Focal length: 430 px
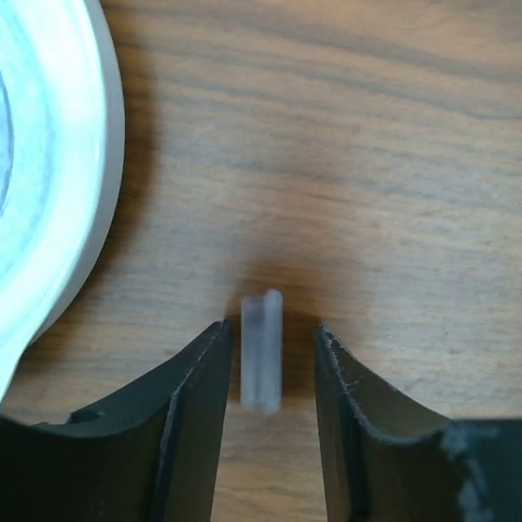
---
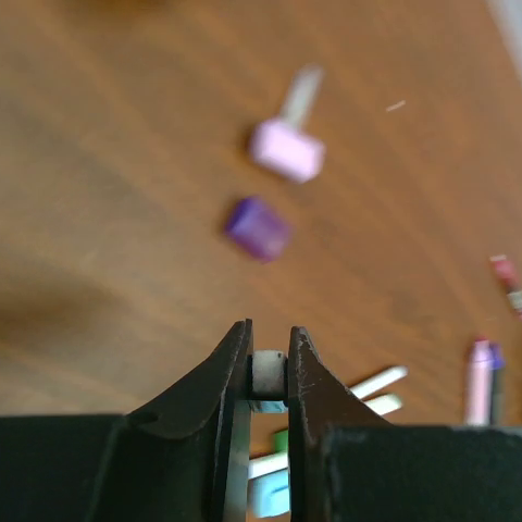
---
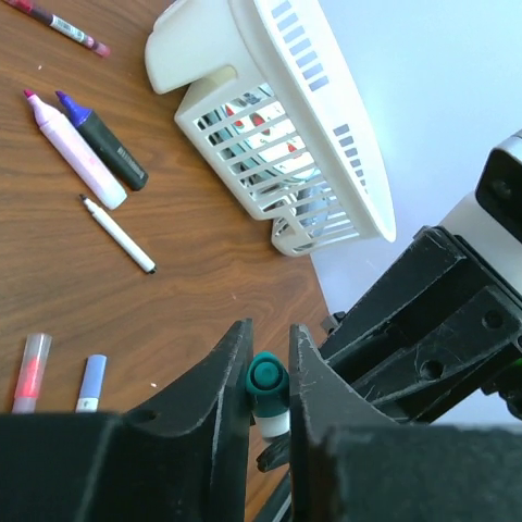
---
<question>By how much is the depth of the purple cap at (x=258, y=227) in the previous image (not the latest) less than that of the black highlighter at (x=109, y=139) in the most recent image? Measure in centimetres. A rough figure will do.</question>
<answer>13 centimetres</answer>
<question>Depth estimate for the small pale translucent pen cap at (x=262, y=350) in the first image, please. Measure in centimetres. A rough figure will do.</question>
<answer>15 centimetres</answer>
